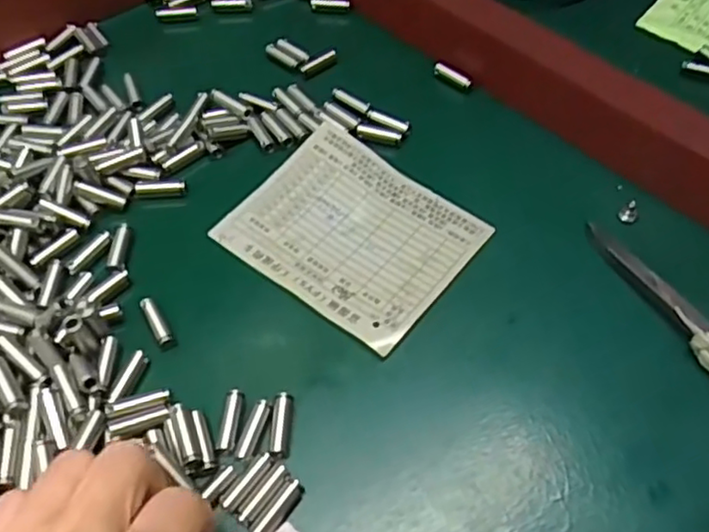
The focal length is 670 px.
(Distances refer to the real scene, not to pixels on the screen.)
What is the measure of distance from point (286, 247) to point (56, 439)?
0.127m

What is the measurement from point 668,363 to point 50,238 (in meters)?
0.287

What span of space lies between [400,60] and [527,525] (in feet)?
0.855

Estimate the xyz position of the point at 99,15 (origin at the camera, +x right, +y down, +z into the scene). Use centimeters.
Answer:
(-15.7, -15.4, 41.5)

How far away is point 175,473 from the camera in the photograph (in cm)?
24.8

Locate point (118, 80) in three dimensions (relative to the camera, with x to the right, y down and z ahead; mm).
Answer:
(-135, -106, 384)

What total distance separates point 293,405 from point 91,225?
138mm

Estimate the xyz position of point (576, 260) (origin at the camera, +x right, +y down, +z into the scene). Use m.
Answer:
(0.104, -0.003, 0.306)

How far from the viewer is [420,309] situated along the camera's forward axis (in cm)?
29.4

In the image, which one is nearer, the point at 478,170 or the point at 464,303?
the point at 464,303

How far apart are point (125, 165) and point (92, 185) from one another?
2.0 cm

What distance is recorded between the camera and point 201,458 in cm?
25.8

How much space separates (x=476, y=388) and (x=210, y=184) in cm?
17.0

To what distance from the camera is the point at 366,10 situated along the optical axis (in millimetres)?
409

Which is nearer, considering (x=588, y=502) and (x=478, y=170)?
(x=588, y=502)

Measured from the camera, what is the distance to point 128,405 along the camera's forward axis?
26.9 cm

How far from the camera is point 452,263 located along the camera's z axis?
0.309 m

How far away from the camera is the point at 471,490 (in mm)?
255

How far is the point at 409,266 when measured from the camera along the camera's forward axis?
310 mm

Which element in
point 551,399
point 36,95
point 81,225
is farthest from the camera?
point 36,95

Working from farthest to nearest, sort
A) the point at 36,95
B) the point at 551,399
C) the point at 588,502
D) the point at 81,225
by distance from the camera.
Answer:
the point at 36,95 → the point at 81,225 → the point at 551,399 → the point at 588,502

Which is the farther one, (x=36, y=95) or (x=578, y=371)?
(x=36, y=95)

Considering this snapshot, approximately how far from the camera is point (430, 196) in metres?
0.333
